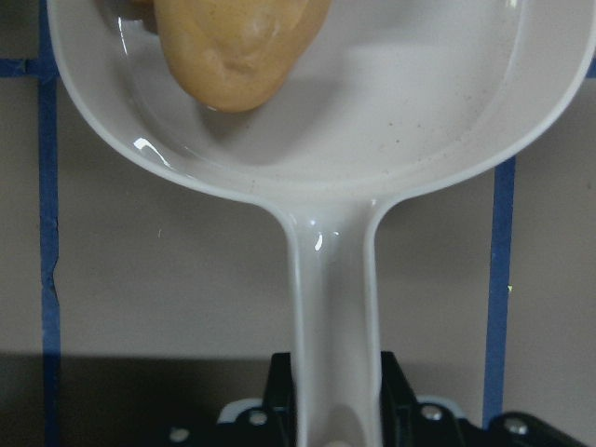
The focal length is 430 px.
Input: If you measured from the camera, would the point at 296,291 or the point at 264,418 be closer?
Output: the point at 264,418
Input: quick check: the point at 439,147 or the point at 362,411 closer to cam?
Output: the point at 362,411
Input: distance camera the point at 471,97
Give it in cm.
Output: 20.3cm
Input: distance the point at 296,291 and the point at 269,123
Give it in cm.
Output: 9.4cm
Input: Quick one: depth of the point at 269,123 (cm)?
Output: 20.8cm
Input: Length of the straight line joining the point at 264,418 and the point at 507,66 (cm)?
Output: 18.7cm
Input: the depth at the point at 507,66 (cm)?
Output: 20.2cm
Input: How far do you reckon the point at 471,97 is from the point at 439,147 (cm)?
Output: 2.9cm
